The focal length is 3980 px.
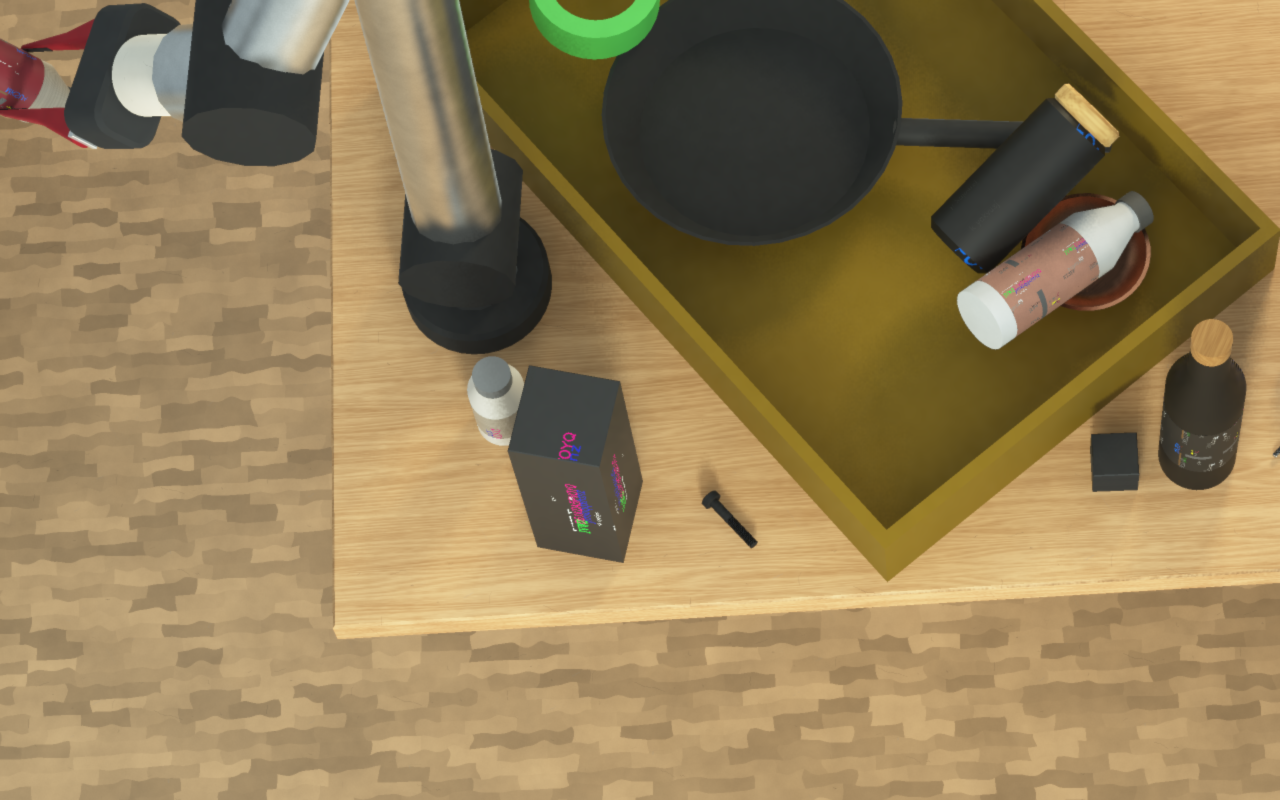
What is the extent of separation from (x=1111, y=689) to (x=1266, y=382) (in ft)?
2.387

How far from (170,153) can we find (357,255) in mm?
903

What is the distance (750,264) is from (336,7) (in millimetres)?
664

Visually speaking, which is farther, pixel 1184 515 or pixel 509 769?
pixel 509 769

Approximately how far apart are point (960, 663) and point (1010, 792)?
13.5cm

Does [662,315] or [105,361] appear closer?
[662,315]

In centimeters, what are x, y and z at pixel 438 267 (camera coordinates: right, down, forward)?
(-15.3, -10.1, 302.9)

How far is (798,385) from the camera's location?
10.263 feet

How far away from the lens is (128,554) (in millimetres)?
3901

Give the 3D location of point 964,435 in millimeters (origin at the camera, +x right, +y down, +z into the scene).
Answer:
(253, 28, 3101)

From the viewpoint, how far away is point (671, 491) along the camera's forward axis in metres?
3.107

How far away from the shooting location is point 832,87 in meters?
3.219

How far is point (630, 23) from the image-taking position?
3156 mm

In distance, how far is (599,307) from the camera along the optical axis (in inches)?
124.82

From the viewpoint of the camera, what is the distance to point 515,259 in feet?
10.035

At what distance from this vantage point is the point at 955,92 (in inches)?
126.47
